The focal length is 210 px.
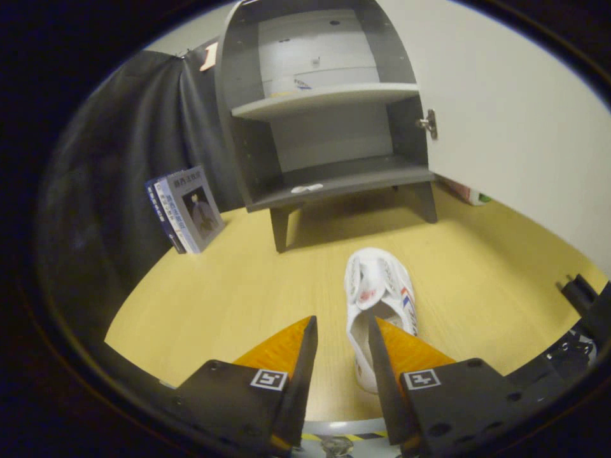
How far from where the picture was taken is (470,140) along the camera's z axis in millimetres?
181

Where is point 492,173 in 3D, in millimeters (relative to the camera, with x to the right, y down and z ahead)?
(211, -80, 162)

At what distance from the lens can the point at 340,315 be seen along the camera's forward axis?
0.803 feet

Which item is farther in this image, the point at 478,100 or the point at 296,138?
the point at 296,138

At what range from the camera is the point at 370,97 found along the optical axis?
1.027ft

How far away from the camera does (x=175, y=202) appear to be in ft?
1.522

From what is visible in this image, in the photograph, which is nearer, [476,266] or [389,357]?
[389,357]

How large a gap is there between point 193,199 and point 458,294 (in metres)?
0.648

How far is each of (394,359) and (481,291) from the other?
0.229 m

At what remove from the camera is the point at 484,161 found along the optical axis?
0.170 metres

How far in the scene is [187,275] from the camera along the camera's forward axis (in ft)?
1.449

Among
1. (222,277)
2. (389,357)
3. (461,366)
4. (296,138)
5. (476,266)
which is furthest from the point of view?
(296,138)

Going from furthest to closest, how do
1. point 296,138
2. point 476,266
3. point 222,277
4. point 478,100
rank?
point 296,138 → point 222,277 → point 476,266 → point 478,100

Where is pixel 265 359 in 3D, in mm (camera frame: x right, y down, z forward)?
(-25, 74, 86)

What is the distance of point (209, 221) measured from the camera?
23.52 inches

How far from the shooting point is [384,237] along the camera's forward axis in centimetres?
38.9

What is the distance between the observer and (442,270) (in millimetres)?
261

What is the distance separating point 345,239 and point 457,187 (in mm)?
347

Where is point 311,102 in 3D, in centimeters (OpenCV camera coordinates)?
(-0.4, -26.4, 31.4)

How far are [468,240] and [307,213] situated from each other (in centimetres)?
43.0

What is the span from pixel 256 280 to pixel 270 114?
367mm

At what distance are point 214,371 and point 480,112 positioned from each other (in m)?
0.337
